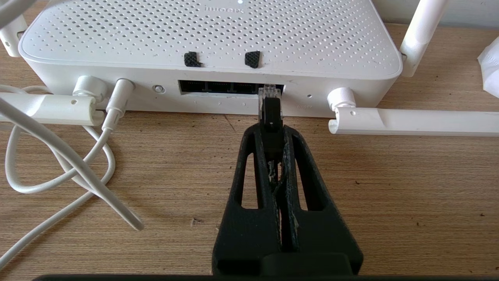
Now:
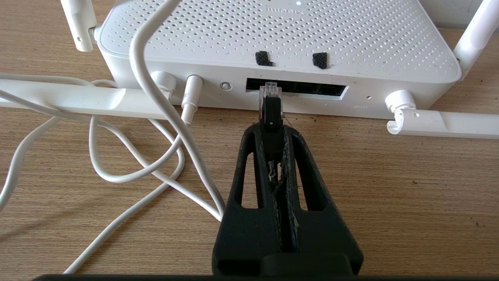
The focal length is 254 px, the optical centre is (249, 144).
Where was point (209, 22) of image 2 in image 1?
[141, 23]
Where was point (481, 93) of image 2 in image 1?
[436, 88]
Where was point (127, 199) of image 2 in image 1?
[48, 209]
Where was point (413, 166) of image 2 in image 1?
[358, 165]
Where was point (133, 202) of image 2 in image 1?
[55, 212]
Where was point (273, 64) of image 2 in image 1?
[201, 64]
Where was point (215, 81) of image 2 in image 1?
[146, 84]
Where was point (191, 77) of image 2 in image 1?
[120, 81]
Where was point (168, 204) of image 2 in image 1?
[93, 213]
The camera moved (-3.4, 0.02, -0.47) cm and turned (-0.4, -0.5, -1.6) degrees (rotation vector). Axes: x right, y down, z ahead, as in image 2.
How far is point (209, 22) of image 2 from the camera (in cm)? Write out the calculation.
Same point in image 1: (141, 23)
Lens distortion: small
With the camera's turn undone = (141, 23) rotated by (0.4, 0.5, 1.6) degrees = (147, 18)
Disparity in x = 147 - 209 = -62 px
Pixels from centre = 147 - 249 = -102 px
Depth = (focal length · move right - pixels from centre · move ahead) / disparity = (254 · (-3.4) - (-102) · (-0.47)) / (-62) = (-863.6 - 47.94) / (-62) = -911.54 / (-62) = 14.7 cm
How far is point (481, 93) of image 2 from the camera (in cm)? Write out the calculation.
Same point in image 1: (436, 88)
Lens distortion: small
With the camera's turn undone = (436, 88) rotated by (0.4, 0.5, 1.6) degrees = (441, 91)
Disparity in x = 441 - 481 = -40 px
Pixels from centre = 441 - 249 = 192 px
Depth = (focal length · move right - pixels from centre · move ahead) / disparity = (254 · (-3.4) - 192 · (-0.47)) / (-40) = (-863.6 - (-90.24)) / (-40) = -773.36 / (-40) = 19.3 cm
